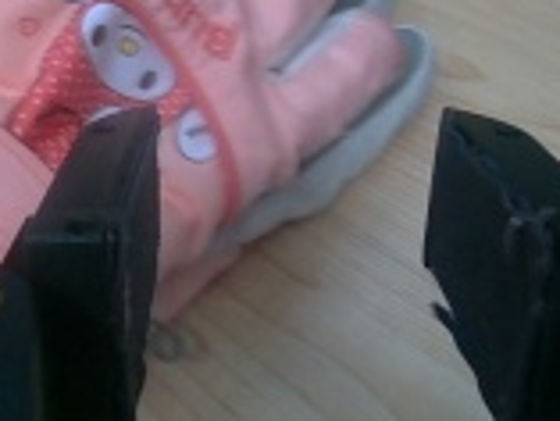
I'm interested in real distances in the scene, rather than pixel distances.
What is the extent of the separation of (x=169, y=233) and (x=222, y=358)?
51mm

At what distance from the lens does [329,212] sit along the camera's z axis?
0.238 m

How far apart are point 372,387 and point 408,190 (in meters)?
0.061

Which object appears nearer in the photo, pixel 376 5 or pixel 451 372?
pixel 451 372

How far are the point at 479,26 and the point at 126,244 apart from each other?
22.3 centimetres

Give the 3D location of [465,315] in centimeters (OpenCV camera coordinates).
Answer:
(2.2, 1.2, 9.6)

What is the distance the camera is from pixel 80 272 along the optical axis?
0.246 ft

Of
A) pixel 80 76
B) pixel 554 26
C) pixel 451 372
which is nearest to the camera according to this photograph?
pixel 80 76

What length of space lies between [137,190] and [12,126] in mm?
82

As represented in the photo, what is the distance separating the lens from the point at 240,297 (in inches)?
8.87

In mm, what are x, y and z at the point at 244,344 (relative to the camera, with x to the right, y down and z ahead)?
(-10, 37, 219)

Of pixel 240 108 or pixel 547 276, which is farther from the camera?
pixel 240 108

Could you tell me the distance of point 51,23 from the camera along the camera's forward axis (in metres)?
0.165

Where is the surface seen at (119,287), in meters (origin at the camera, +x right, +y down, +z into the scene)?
(-0.016, 0.008, 0.077)

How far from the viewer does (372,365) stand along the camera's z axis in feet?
0.713

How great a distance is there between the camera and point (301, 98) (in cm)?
20.1

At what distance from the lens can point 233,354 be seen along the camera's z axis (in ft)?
0.714

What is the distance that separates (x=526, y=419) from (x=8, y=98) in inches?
4.78

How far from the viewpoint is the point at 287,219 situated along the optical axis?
221 mm

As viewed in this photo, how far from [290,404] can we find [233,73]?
0.292ft

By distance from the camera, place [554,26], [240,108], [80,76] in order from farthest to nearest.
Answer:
[554,26]
[240,108]
[80,76]

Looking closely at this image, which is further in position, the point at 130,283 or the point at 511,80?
the point at 511,80

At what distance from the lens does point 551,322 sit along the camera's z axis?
0.259 feet
